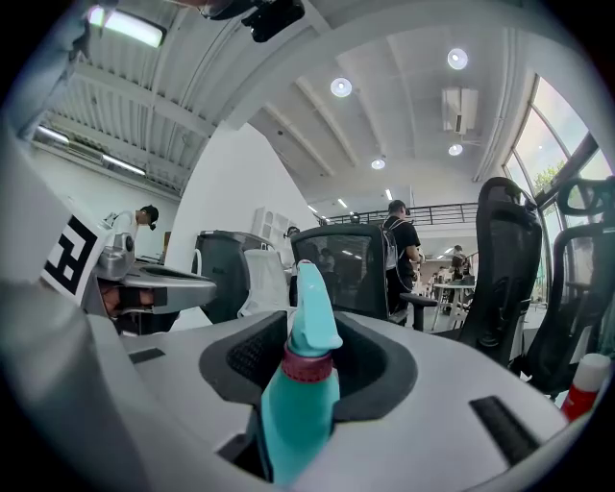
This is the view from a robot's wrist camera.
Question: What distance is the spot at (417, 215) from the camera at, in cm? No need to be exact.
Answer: I'd estimate 431 centimetres.

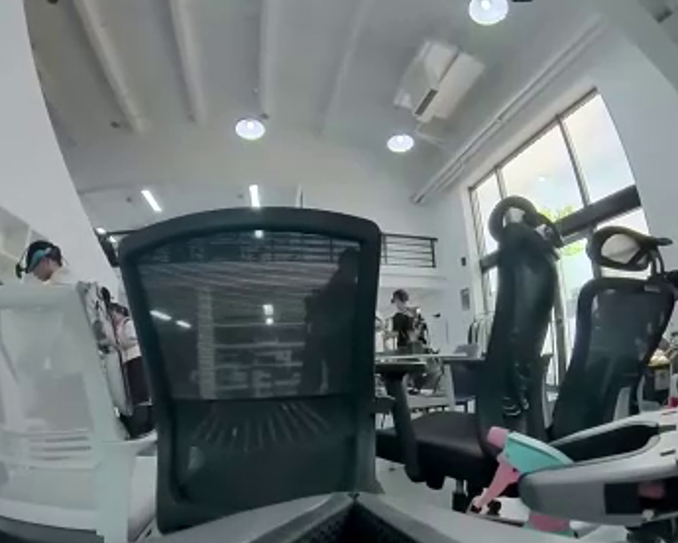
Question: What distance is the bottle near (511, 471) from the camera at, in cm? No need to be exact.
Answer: I'd estimate 17 centimetres.

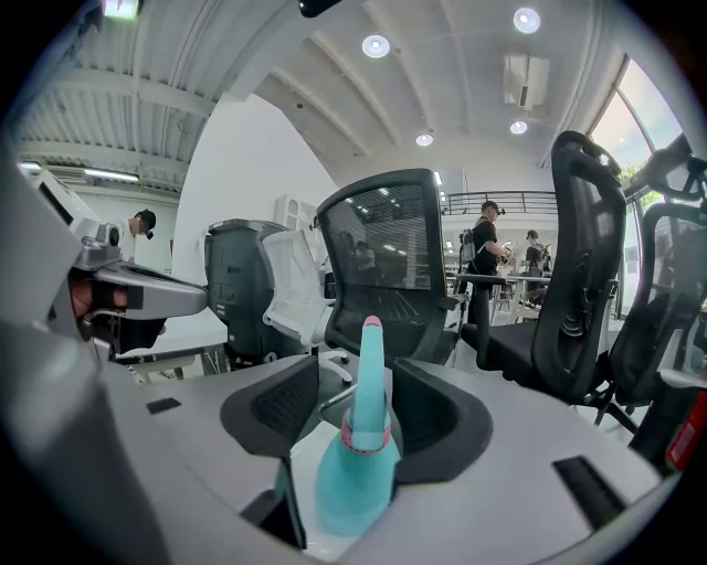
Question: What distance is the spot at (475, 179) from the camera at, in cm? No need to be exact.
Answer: I'd estimate 388 centimetres.

